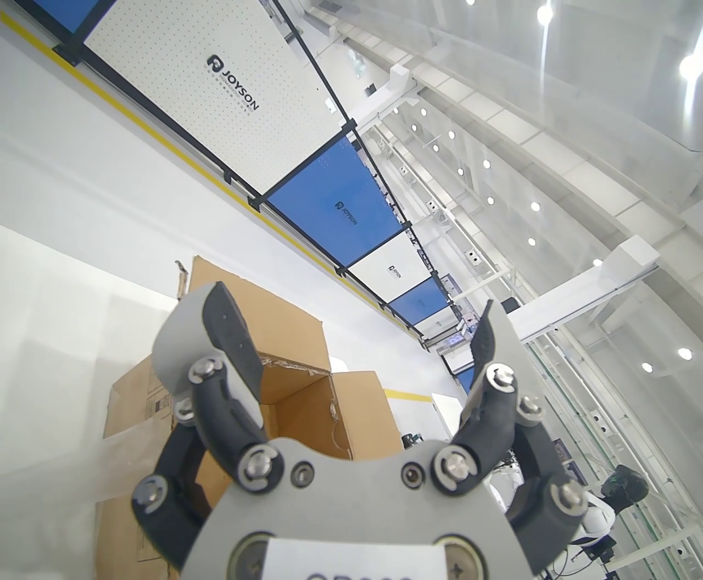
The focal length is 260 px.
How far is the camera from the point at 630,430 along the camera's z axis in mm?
6571

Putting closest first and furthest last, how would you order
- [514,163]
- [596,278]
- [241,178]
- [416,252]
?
[241,178]
[416,252]
[596,278]
[514,163]

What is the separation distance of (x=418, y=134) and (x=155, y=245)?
8799 millimetres

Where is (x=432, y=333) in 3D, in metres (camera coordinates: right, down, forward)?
(1.880, 1.085, 6.679)

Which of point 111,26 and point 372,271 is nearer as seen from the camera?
point 111,26

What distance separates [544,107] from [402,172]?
154.80 inches

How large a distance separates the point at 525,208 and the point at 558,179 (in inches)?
42.48

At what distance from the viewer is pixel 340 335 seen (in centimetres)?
269.6

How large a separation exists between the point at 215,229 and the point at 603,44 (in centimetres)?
796.8

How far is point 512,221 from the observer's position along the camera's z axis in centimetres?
809.7

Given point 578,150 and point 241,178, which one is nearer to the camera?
point 241,178

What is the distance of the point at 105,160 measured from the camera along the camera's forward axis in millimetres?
1248

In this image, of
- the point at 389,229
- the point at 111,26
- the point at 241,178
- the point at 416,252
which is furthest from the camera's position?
the point at 416,252

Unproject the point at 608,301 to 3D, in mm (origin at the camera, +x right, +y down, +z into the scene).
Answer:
(7256, 317, 7235)

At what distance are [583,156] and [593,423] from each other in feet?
24.572

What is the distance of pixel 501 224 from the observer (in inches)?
327.56

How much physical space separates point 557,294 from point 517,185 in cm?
343.5

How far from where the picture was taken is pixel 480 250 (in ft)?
26.084

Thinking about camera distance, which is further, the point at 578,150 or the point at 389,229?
the point at 578,150

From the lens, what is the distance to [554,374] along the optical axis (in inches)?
304.57

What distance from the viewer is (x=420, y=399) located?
13.001 ft

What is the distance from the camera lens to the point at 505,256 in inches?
319.90

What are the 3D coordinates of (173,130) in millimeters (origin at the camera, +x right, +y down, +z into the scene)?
(-1349, -1162, 1816)
